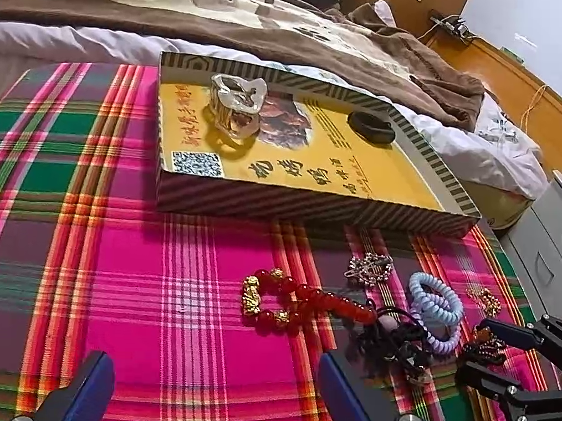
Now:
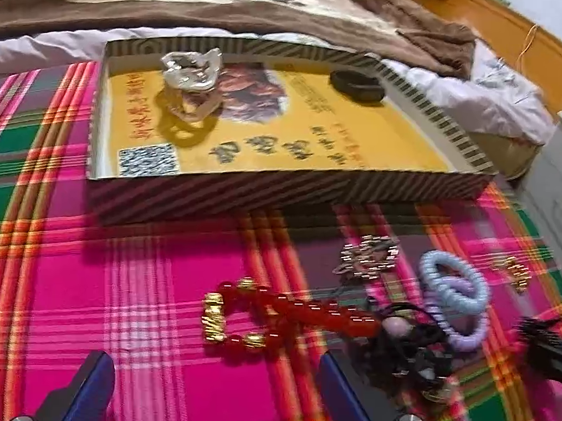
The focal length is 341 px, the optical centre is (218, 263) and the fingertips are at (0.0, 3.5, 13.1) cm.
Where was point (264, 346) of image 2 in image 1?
[289, 322]
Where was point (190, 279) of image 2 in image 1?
[230, 264]
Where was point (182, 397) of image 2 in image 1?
[222, 354]
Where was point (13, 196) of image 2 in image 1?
[75, 173]
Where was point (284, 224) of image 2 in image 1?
[304, 233]
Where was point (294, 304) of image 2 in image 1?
[313, 294]
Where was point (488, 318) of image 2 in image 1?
[461, 331]
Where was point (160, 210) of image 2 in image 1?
[209, 207]
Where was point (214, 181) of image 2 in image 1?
[256, 191]
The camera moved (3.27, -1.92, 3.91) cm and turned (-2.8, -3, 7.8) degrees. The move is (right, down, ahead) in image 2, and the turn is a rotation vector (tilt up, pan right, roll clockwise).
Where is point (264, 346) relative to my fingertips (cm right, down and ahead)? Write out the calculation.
Match in image 1: (289, 322)
Lens distortion: small
Without the rotation = (289, 322) rotated by (2.8, 3, -7.8) degrees = (314, 294)
Parallax in y = 294 - 346 = -52 px
Pixels from centre = 294 - 263 = 31 px
Depth = (focal length * move down - pixels from centre * move ahead) / parallax = (341 * (-1.92) - 31 * 3.91) / (-52) = (-654.72 - 121.21) / (-52) = -775.93 / (-52) = 14.9 cm
Right of the camera = (x - centre x) * depth / focal length = (264 - 218) * 14.9 / 341 = 2.0 cm
Down from the camera = (y - centre y) * depth / focal length = (346 - 263) * 14.9 / 341 = 3.6 cm
Offset = (right, down, depth) - fingertips = (2.0, 3.6, 14.9) - (0.0, 3.5, 13.1) = (2.0, 0.1, 1.8) cm
Would closing now pinch that exact spot? no
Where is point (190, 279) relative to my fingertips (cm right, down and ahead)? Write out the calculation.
Match in image 1: (230, 264)
Lens distortion: small
Without the rotation = (230, 264) rotated by (2.8, 3, -7.8) degrees = (247, 244)
Parallax in x = 247 - 190 = 57 px
Pixels from centre = 247 - 218 = 29 px
Depth = (focal length * move right - pixels from centre * move ahead) / parallax = (341 * 3.27 - 29 * 3.91) / 57 = (1115.07 - 113.39) / 57 = 1001.68 / 57 = 17.6 cm
Right of the camera = (x - centre x) * depth / focal length = (190 - 218) * 17.6 / 341 = -1.4 cm
Down from the camera = (y - centre y) * depth / focal length = (279 - 263) * 17.6 / 341 = 0.8 cm
Offset = (right, down, depth) - fingertips = (-1.4, 0.8, 17.6) - (0.0, 3.5, 13.1) = (-1.4, -2.7, 4.5) cm
Would closing now pinch that exact spot? no
